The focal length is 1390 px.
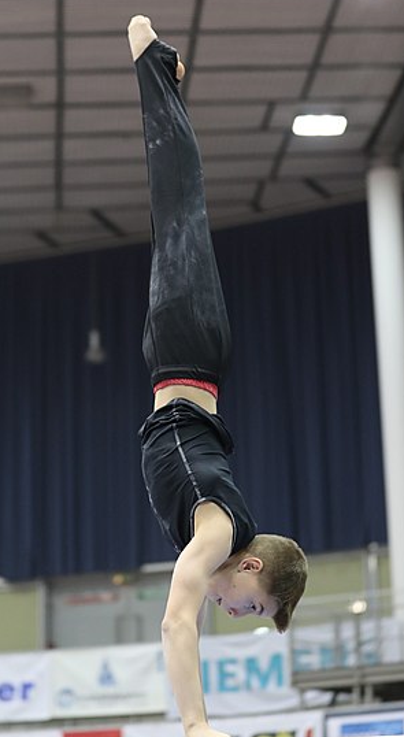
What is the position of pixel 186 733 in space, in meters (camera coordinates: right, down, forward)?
(-0.04, 1.02, 3.87)

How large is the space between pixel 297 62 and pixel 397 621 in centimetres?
572

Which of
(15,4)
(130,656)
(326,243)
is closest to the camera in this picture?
(15,4)

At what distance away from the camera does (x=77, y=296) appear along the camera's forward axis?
1846 centimetres

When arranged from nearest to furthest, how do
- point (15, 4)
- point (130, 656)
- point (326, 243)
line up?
1. point (15, 4)
2. point (130, 656)
3. point (326, 243)

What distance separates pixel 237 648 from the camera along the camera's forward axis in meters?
13.4

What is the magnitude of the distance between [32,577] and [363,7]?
8.61m

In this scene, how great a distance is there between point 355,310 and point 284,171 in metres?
1.95

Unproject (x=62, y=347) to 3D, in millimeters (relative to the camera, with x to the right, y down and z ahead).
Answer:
(-1840, -280, 18262)

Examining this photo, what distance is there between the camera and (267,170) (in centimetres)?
1633

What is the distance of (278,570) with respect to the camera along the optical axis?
434cm

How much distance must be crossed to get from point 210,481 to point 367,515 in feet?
40.0

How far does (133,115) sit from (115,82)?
73 cm

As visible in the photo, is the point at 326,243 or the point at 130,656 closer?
the point at 130,656

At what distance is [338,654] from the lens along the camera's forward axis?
13.3 m

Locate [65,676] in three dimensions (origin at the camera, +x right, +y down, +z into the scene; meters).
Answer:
(-1.48, 3.32, 15.01)

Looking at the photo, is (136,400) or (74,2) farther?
(136,400)

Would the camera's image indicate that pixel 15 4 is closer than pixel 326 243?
Yes

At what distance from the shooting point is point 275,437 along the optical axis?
1696 centimetres

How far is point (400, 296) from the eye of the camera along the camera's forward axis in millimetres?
14935

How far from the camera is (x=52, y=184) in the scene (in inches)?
642

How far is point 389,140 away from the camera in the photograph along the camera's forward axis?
50.4 feet

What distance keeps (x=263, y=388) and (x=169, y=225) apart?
12.3 meters
